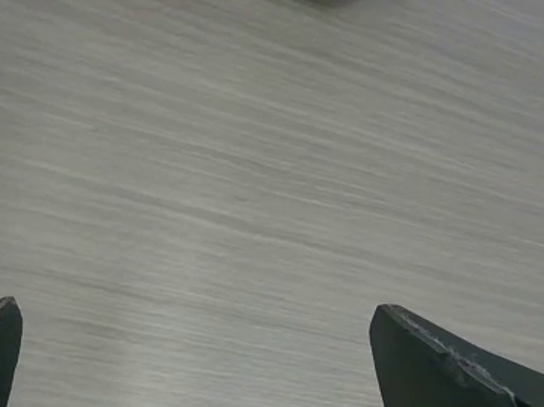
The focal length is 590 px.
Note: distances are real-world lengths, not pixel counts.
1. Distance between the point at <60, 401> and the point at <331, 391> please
around 0.189 m
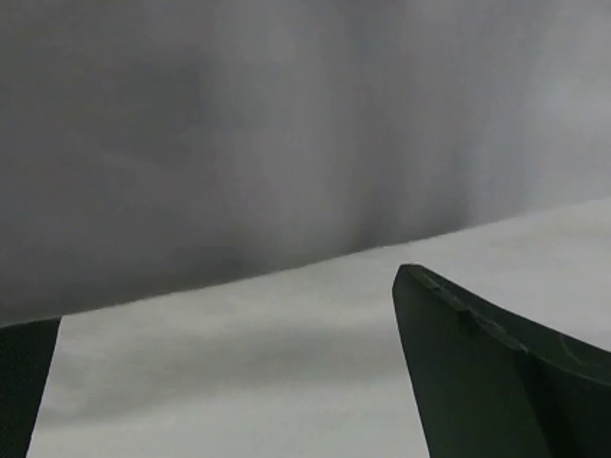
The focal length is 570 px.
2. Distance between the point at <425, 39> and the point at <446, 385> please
around 0.081 m
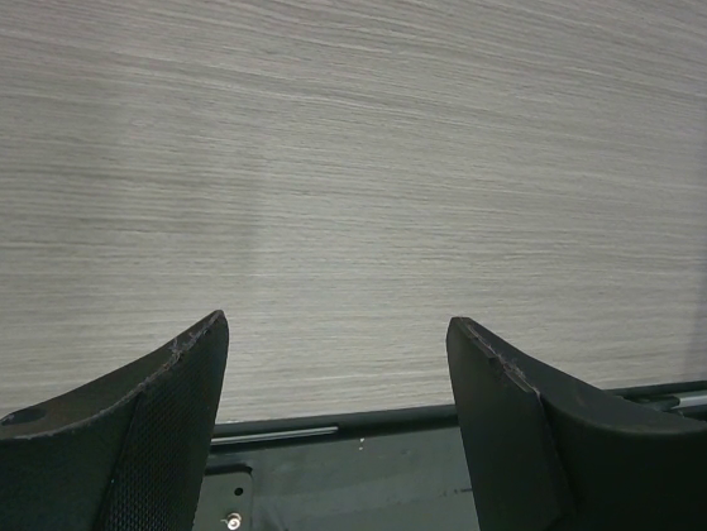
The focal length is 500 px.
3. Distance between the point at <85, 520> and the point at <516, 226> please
around 0.382 m
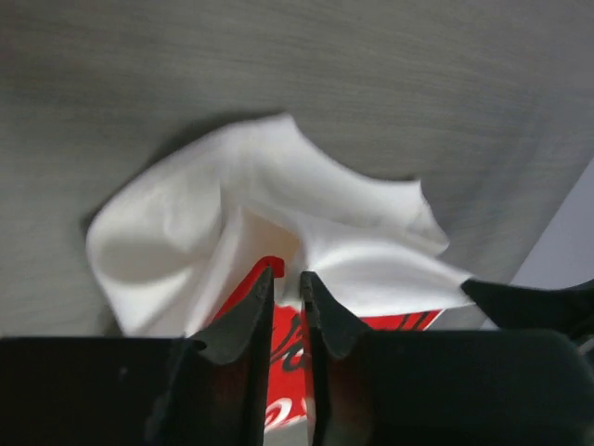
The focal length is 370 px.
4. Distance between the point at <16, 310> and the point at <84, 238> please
around 0.047 m
